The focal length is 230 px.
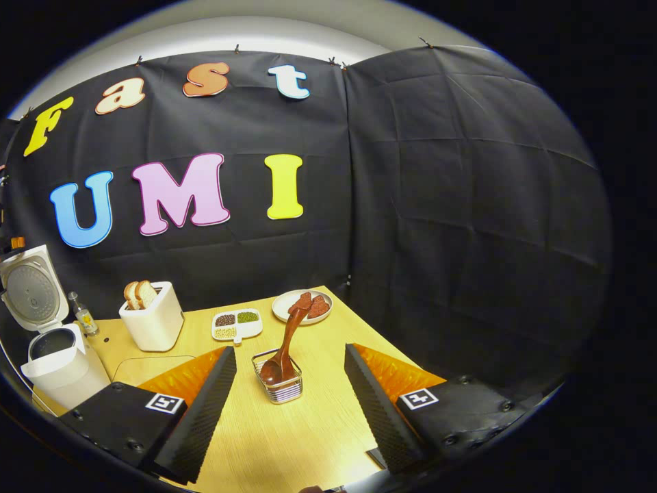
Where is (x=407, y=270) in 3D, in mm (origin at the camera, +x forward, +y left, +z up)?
(896, -341, -110)

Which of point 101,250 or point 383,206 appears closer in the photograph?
point 101,250

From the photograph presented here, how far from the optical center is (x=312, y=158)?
907 millimetres

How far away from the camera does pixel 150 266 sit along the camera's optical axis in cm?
62.6

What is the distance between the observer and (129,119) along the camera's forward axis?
440 millimetres

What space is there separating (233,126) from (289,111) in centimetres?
27.6

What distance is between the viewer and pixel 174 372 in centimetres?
7.9

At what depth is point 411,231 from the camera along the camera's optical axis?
0.865 metres

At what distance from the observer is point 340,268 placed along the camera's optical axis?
1.094 metres

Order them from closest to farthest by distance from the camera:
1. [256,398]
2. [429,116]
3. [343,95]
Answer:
[256,398] → [429,116] → [343,95]

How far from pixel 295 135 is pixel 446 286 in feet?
3.077

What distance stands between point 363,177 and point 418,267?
0.518 meters

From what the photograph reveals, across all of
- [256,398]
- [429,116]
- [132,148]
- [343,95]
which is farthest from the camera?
[343,95]

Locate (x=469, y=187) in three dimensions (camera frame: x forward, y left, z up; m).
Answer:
(0.649, -0.520, 0.237)

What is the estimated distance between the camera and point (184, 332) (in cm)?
52.0

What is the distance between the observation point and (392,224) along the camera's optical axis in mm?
927

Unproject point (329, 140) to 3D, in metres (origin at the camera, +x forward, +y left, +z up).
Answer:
(0.940, -0.027, 0.571)

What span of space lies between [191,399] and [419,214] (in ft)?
2.969

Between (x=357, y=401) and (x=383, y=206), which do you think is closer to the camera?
(x=357, y=401)

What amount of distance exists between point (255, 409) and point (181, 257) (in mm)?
658

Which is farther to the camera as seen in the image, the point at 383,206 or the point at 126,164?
the point at 383,206

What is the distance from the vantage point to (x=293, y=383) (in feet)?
1.049

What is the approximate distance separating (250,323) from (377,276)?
632 millimetres
